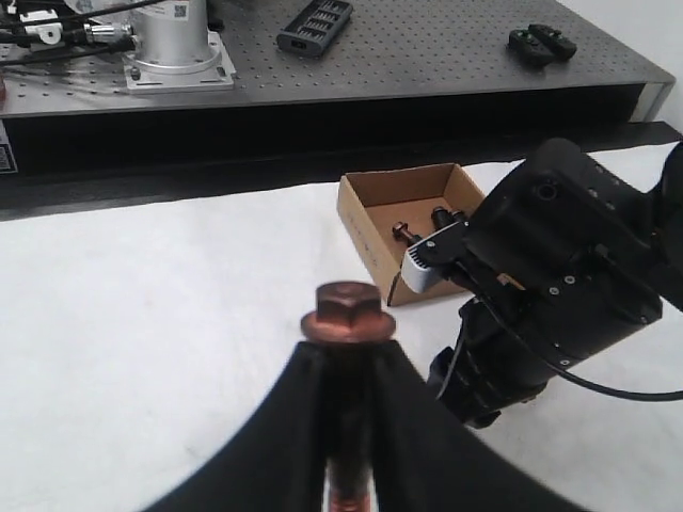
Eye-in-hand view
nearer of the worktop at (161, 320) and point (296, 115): The worktop at (161, 320)
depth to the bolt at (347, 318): 4.2 inches
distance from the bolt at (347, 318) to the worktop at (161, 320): 15.5 inches
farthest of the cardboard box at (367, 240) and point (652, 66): Point (652, 66)
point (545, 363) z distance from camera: 11.2 inches
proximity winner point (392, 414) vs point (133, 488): Point (392, 414)
